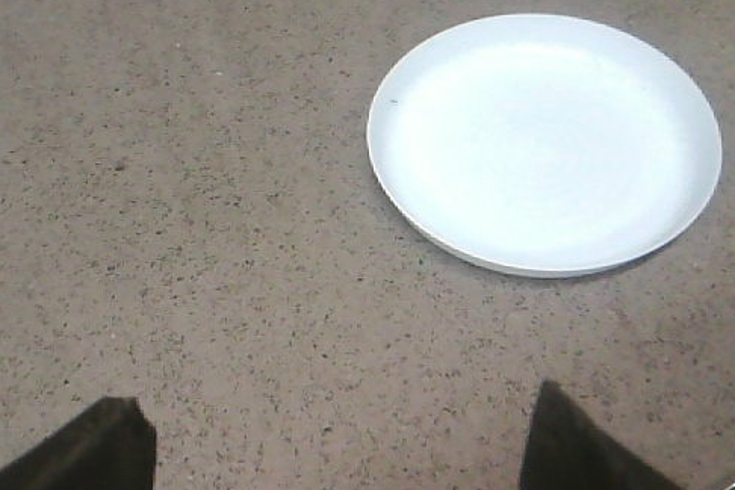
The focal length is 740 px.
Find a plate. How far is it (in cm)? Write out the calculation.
Position in the image: (543, 144)
Endpoints: (368, 145), (720, 145)
Apparent size = 720 - 368 = 352 px
Physical size ≈ 18.1 cm
Distance from the camera = focal length · physical size / apparent size = 740 · 18.1 / 352 = 38.1 cm
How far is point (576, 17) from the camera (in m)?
0.469
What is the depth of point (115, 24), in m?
0.495
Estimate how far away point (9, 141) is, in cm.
44.3
